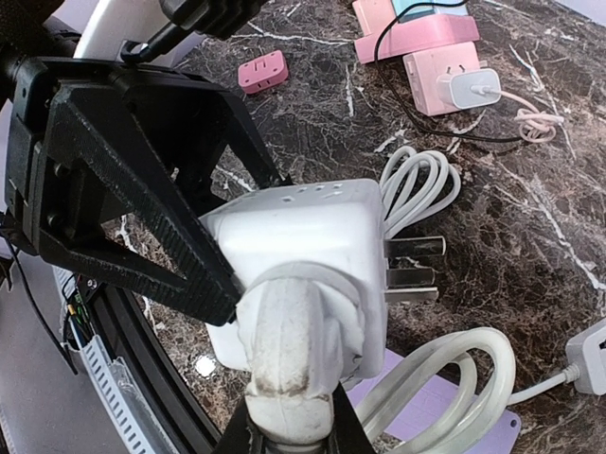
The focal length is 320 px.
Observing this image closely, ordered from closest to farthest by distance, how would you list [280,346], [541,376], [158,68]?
[280,346]
[158,68]
[541,376]

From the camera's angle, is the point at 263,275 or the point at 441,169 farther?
the point at 441,169

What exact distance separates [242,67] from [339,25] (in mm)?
151

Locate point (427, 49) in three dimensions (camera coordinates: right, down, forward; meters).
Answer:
(0.115, -0.154, 0.235)

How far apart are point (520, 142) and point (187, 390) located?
0.408 m

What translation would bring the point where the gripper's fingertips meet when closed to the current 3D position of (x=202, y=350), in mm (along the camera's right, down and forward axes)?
(-91, 69, 201)

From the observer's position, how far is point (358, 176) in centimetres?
30.3

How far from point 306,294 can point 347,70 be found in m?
0.356

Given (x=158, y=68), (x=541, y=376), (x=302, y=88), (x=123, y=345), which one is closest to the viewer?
(x=158, y=68)

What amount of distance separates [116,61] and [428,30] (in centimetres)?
25.2

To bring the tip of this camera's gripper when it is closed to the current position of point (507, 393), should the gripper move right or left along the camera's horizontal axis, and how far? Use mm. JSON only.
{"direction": "right", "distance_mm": 74}

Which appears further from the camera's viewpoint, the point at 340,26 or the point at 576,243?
the point at 340,26

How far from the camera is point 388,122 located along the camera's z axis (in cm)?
31.3

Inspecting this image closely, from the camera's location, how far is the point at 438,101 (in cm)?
24.8

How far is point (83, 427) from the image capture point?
0.309 metres

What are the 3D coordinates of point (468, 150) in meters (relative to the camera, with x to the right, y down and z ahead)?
(0.165, -0.073, 0.272)

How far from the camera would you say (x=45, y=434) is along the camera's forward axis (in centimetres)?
32.8

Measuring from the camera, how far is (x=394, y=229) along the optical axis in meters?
0.249

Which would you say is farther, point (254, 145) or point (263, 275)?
point (254, 145)

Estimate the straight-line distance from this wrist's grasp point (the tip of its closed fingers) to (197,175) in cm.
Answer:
10.9

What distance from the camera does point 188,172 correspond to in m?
0.153

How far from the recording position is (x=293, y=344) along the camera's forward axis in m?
0.066

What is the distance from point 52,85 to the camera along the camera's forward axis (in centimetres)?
7.9

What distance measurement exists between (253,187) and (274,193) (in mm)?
232

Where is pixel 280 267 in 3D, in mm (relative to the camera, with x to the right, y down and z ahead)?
(-4, 10, 84)

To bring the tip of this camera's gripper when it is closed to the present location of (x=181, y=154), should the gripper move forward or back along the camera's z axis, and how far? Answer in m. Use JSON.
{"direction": "forward", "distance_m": 0.056}

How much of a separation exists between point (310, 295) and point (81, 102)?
8.0cm
